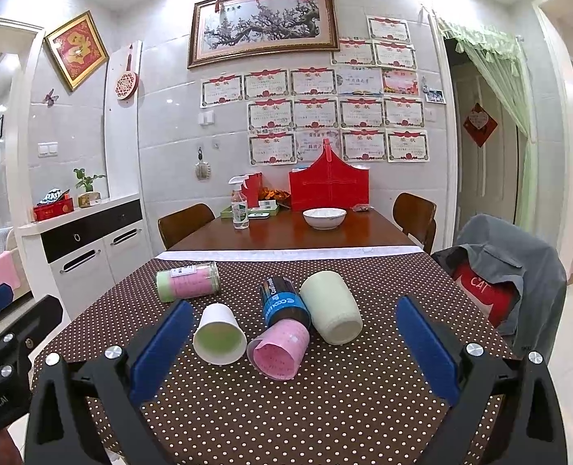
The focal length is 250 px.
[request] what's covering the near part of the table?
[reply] a dark cloth with small white polka dots.
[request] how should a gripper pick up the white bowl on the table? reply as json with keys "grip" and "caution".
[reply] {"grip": "pinch the rim gently with one finger inside and one outside", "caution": "keep it level and don't squeeze hard, it may be breakable"}
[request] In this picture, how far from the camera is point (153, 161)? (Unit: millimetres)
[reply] 1534 mm
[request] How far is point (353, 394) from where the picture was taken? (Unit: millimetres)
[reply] 251 mm
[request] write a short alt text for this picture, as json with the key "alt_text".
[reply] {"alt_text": "two black and blue robot grippers reaching over a long table in a home dining room, with rows of certificates on the wall behind"}
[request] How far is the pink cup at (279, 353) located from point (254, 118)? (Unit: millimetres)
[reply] 1401 mm
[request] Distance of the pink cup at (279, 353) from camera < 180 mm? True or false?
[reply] False
